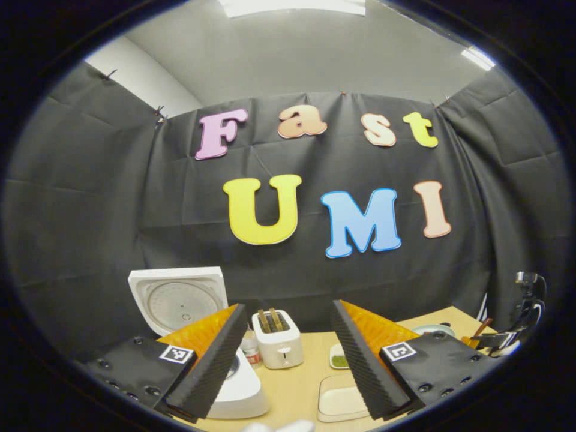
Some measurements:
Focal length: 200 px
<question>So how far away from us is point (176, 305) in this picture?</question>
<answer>39.1 centimetres</answer>
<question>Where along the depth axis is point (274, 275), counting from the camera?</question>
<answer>80.1 centimetres</answer>
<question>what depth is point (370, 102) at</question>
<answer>85.2 centimetres</answer>
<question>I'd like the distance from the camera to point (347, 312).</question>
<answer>12.2 centimetres</answer>
